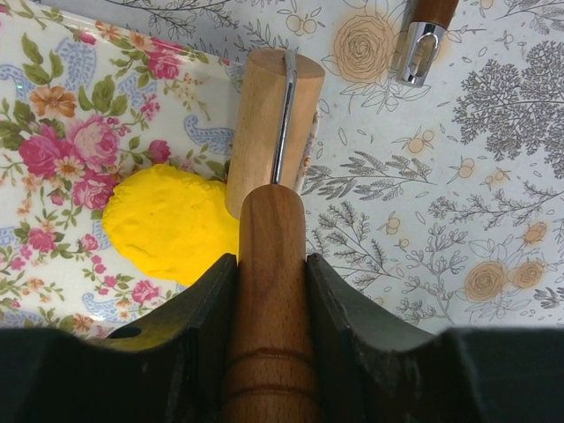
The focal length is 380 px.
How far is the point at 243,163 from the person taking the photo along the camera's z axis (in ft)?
0.684

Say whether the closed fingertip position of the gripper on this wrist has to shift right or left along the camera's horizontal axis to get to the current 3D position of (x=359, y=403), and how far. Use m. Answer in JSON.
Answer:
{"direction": "right", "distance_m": 0.017}

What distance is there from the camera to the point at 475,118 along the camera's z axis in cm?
27.7

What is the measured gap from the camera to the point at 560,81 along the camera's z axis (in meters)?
0.279

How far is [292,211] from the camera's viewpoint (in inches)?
5.73

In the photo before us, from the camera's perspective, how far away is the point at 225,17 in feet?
0.748

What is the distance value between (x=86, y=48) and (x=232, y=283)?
0.178m

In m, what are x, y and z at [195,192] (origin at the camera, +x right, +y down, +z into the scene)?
(-0.055, -0.012, 0.239)

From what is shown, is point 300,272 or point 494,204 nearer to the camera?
point 300,272

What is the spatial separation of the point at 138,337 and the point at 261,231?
7.0 cm

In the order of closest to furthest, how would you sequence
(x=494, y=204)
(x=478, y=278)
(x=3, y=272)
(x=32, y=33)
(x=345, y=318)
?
(x=345, y=318) → (x=32, y=33) → (x=3, y=272) → (x=494, y=204) → (x=478, y=278)

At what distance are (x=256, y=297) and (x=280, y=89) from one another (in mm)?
107

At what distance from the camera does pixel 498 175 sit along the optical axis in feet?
0.971

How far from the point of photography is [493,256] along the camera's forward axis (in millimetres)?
321

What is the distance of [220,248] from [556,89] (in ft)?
0.879

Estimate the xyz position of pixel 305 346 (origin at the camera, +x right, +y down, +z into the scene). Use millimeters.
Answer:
(6, 38, 106)

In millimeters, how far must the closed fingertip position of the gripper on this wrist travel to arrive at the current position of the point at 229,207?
93

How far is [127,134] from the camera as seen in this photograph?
23.6 centimetres

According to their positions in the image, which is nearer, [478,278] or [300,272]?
[300,272]

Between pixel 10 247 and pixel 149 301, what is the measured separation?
9.8 centimetres

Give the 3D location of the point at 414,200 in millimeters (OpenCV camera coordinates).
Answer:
(100, -8, 290)

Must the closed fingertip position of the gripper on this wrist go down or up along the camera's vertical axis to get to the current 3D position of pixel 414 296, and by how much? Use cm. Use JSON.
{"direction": "down", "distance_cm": 5.1}

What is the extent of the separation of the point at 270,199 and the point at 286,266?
0.106 ft

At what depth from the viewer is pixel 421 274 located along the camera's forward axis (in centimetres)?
31.4

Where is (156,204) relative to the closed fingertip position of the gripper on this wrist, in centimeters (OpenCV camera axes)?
(-7.4, -2.4, 8.7)

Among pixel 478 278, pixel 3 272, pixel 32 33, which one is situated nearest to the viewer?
pixel 32 33

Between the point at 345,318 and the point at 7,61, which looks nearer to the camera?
the point at 345,318
